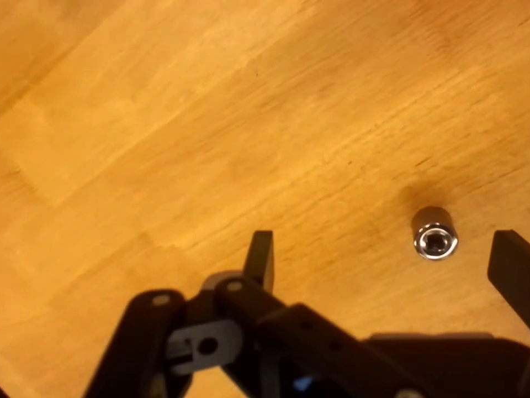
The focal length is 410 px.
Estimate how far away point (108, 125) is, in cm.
30.6
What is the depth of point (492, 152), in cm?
25.9
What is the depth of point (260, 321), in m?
0.09
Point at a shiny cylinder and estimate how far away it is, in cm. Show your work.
Location: (433, 224)
Edges: (431, 207), (438, 260)
Size in pixels = √((438 − 431)² + (260 − 207)²) = 53 px
True size ≈ 3.6 cm
Depth = focal length × true size ÷ size in pixels = 410 × 3.6 ÷ 53 = 27.8 cm
